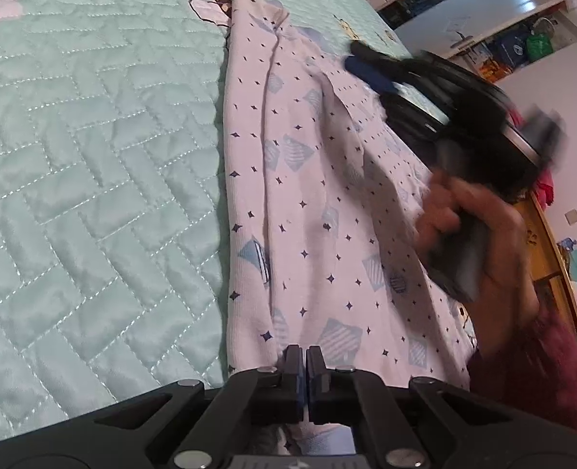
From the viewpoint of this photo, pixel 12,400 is 66mm away.
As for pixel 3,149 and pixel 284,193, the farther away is pixel 284,193.
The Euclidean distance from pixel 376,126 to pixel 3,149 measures 386mm.
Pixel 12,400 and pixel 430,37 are 3374mm apart.
